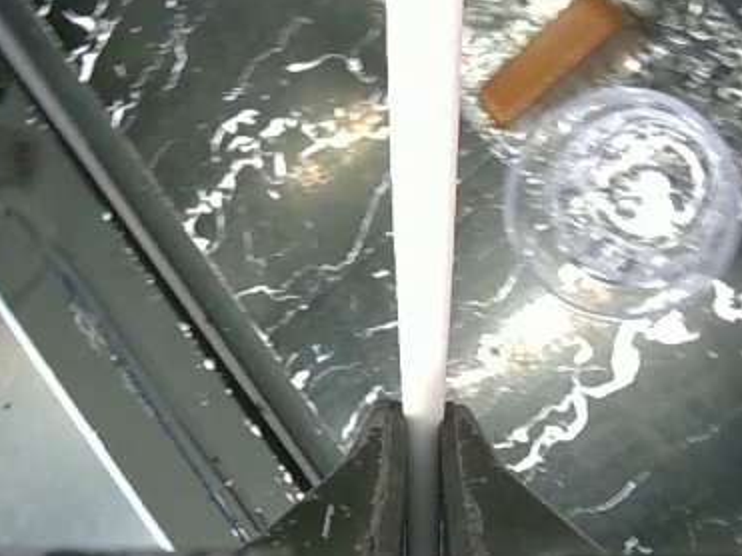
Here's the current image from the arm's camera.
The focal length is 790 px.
- Compute the depth of the round speckled dish at <623, 187> in camera coordinates.
- About 35.8cm.
- Am I right that the round speckled dish at <623, 187> is wider than 5cm?
- Yes.
